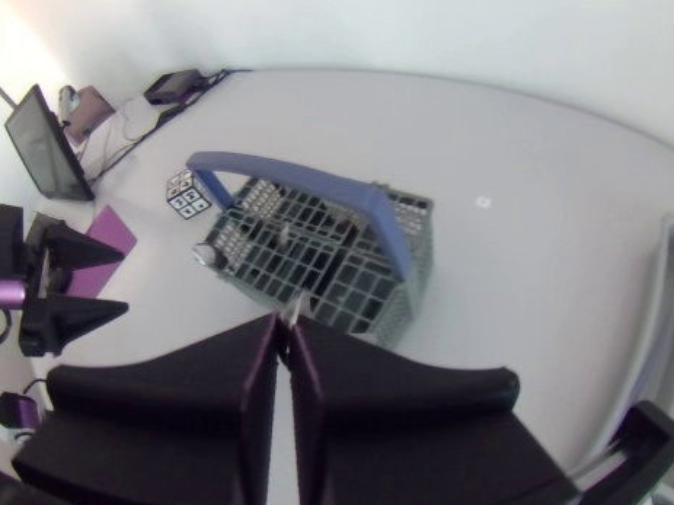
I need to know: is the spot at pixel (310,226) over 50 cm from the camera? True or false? false
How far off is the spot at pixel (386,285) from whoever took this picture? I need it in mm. approximately 264 mm
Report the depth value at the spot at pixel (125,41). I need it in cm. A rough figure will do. approximately 94 cm
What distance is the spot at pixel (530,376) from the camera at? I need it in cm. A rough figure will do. approximately 29 cm
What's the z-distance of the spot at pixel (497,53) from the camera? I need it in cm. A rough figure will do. approximately 45 cm
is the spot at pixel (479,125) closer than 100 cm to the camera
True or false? true
